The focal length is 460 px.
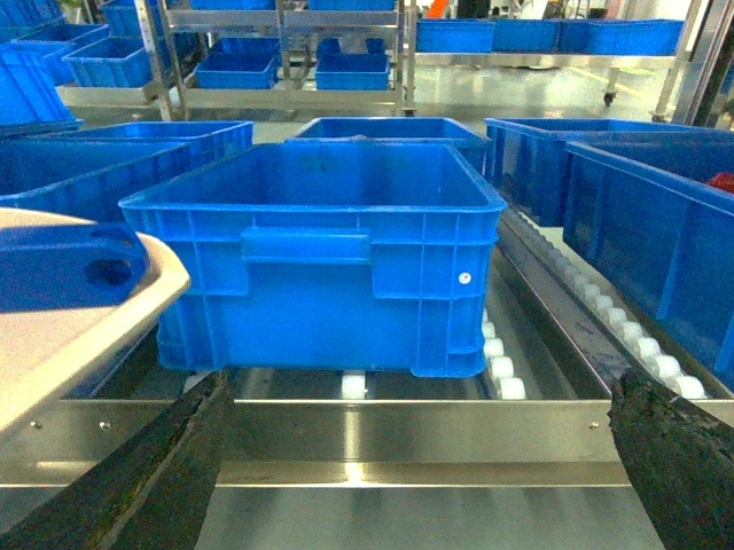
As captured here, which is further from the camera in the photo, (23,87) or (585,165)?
(23,87)

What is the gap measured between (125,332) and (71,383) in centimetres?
3.1

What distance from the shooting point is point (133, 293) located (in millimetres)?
263

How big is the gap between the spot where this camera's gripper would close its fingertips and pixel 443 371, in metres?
0.332

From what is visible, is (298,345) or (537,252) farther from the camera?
(537,252)

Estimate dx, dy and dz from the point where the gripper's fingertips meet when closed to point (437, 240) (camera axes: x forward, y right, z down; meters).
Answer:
(0.270, 0.041, -0.059)

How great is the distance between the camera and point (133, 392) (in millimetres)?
432

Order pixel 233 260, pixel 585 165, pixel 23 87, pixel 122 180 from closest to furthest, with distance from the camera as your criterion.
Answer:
1. pixel 233 260
2. pixel 122 180
3. pixel 585 165
4. pixel 23 87

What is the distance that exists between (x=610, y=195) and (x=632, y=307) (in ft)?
0.537

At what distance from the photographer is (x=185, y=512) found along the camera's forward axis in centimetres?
8.1

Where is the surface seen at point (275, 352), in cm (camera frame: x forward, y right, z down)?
(42.7, -9.3, 6.3)

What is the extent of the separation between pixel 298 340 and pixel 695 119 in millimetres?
1072

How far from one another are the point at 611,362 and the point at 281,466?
318 millimetres

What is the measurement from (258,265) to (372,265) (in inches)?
3.76

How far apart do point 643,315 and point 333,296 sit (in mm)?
465

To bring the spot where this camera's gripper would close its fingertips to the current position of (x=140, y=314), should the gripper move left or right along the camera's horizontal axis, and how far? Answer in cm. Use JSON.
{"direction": "left", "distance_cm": 13.0}

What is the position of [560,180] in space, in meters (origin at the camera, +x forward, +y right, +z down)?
(0.814, 0.327, -0.186)

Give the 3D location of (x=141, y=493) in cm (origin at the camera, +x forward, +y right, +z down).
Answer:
(6.8, -3.5, 3.1)

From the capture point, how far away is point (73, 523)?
6.1cm

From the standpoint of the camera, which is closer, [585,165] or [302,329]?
[302,329]

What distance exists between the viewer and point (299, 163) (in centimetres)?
76.8

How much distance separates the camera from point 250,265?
1.265ft

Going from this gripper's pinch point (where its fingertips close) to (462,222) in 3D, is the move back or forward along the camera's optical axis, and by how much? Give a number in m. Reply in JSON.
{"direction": "forward", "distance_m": 0.263}

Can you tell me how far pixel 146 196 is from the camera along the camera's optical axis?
402 millimetres

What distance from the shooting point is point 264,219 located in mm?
367

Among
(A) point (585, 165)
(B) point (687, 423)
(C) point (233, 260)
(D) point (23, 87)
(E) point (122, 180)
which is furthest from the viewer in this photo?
(D) point (23, 87)

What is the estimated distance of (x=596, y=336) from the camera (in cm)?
47.4
